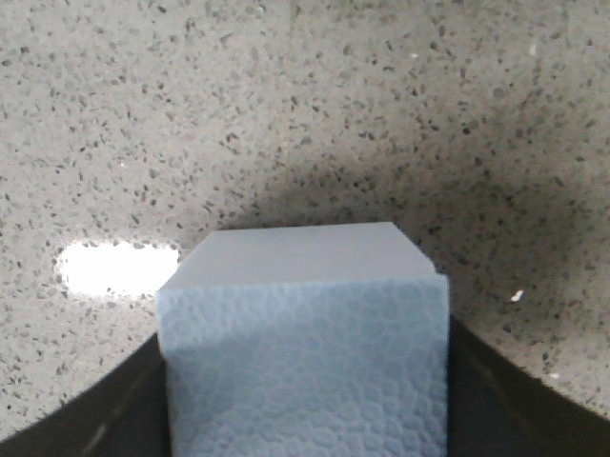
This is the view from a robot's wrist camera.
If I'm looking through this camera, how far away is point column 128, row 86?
5.9 inches
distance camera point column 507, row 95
5.8 inches
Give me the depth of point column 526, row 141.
5.9 inches
